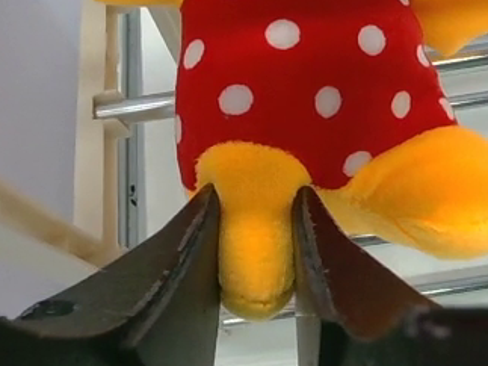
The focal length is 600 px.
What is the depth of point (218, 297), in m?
0.129
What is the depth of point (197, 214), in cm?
12.0
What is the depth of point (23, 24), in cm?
28.5
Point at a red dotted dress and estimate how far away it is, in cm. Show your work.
Position in the image: (304, 62)
Edge pixels: (178, 88), (412, 12)
Size in the image = sqrt((412 - 178)^2 + (88 - 12)^2) = 246 px
Actual size ≈ 6.6 cm
Distance = focal length * actual size / size in the image = 600 * 6.6 / 246 = 16.1 cm
